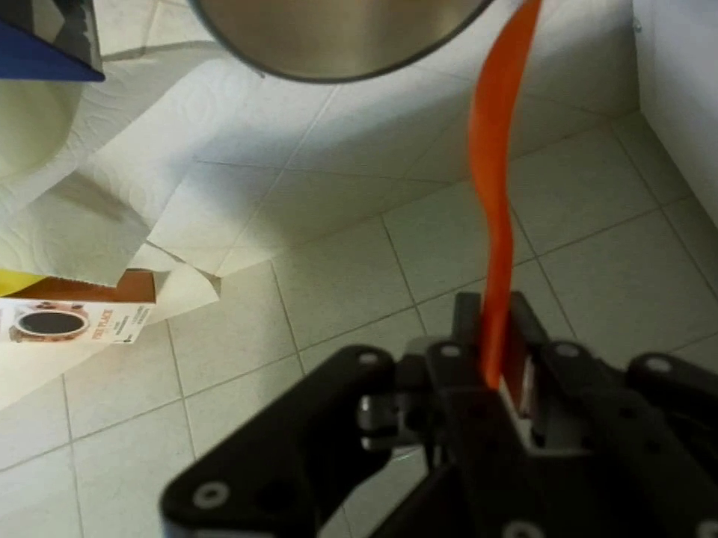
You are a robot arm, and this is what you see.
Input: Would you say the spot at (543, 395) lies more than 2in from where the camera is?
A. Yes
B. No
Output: A.
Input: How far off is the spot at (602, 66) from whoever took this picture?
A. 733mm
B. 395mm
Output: B.
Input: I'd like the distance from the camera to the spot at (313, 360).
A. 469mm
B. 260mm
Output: A.
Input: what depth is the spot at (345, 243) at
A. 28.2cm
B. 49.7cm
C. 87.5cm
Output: B.
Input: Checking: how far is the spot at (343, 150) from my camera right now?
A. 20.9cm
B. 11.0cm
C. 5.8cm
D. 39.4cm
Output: D.
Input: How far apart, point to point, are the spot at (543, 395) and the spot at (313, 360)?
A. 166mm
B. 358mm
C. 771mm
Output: B.
